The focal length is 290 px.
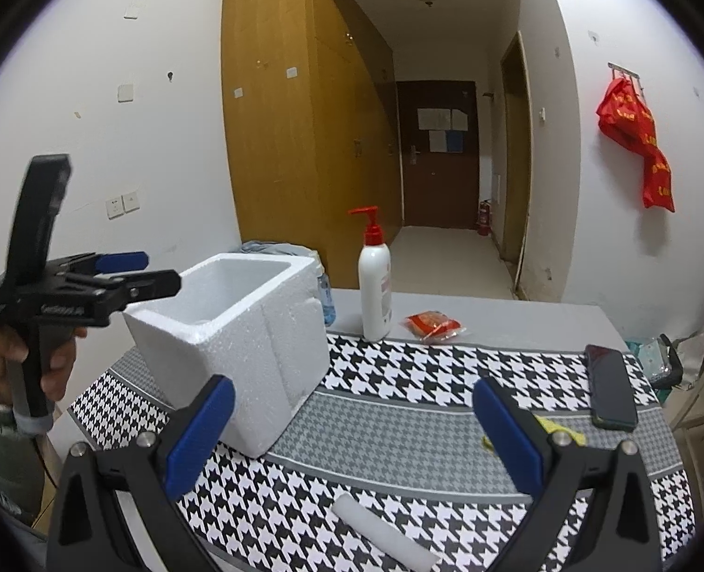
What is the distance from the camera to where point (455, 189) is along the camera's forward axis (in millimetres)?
3495

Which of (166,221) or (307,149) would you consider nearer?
(166,221)

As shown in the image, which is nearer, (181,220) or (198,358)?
(198,358)

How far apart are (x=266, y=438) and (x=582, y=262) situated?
1426 millimetres

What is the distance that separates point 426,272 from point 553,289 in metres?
1.320

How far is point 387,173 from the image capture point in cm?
289.9

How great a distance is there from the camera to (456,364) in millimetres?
372

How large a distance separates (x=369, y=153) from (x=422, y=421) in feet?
7.580

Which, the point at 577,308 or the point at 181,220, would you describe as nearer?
the point at 577,308

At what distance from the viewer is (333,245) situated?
1.700 m

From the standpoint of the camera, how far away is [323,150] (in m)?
1.438

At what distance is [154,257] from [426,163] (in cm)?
338.6

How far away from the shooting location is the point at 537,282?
1.534 metres

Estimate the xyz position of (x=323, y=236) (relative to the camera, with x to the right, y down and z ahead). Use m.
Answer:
(-0.159, -0.272, 1.559)

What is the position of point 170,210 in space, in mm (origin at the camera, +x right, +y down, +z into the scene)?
(-899, -380, 1175)

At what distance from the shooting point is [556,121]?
1026 millimetres

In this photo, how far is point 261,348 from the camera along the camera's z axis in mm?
248

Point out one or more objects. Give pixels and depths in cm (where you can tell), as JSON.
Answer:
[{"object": "red packet", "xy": [432, 325], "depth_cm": 42.5}, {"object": "box", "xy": [240, 332], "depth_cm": 22.2}, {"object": "yellow cloth", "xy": [554, 427]}, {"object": "black phone", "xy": [611, 388]}, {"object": "pump bottle", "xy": [374, 286], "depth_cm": 39.7}, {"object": "white foam strip", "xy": [383, 533], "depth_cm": 17.1}]
